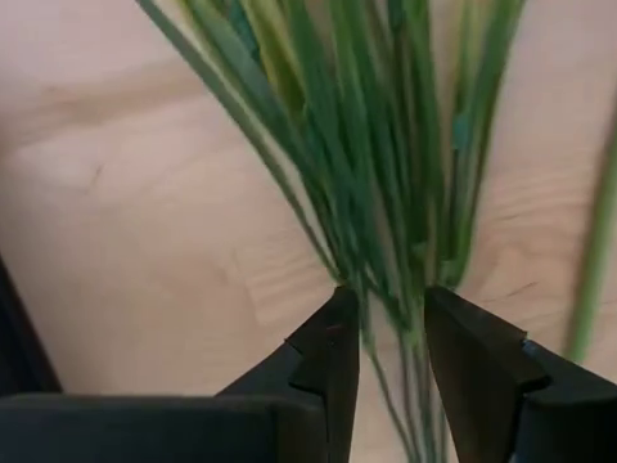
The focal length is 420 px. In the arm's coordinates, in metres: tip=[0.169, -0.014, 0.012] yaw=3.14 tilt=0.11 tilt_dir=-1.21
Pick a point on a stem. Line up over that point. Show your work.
Stem: at (611, 175)
Where the gripper would land: (384, 273)
Error right in the picture ≈ 0.069 m
Error up in the picture ≈ 0.032 m
Picture right, in the arm's axes = (cos(yaw), sin(yaw)) = (cos(3.14), sin(3.14)) = (-1.000, 0.002)
Picture up, in the arm's axes = (-sin(yaw), cos(yaw)) = (-0.002, -1.000)
Move = error right × picture right + error up × picture up = 0.069 × (-1.000, 0.002) + 0.032 × (-0.002, -1.000) = (-0.069, -0.032) m
Target = tip + move = (0.169, -0.014) + (-0.069, -0.032) = (0.100, -0.046) m
Distance to move = √((-0.069)² + (-0.032)²) = 0.076 m
Lined up before the move (within 0.02 m)? 0.076 ≥ 0.02, so no
